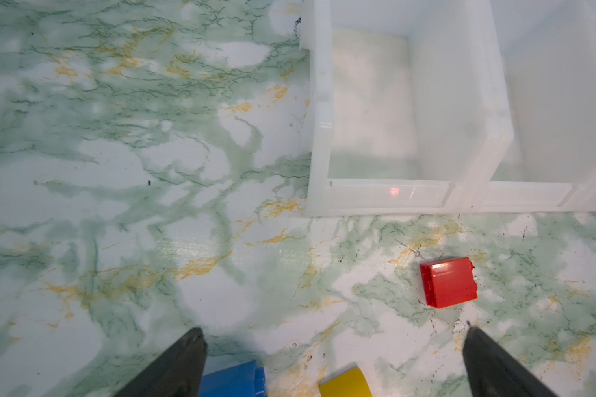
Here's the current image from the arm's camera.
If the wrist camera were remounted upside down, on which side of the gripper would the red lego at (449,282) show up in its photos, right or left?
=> left
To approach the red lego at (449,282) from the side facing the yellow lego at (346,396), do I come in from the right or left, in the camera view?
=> left
